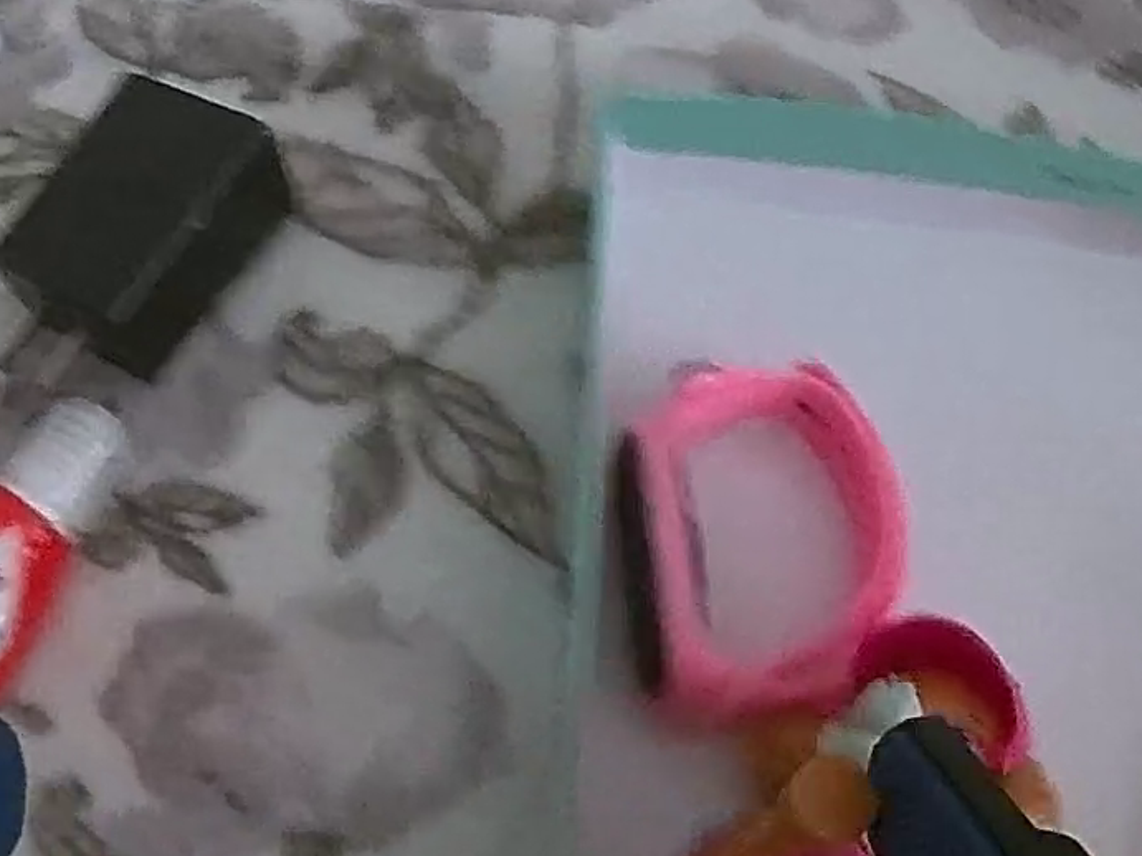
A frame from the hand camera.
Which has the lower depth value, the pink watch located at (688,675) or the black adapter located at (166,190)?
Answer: The pink watch
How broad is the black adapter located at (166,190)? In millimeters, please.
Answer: 56 mm
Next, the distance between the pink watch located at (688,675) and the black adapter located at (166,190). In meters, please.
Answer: 0.127 m
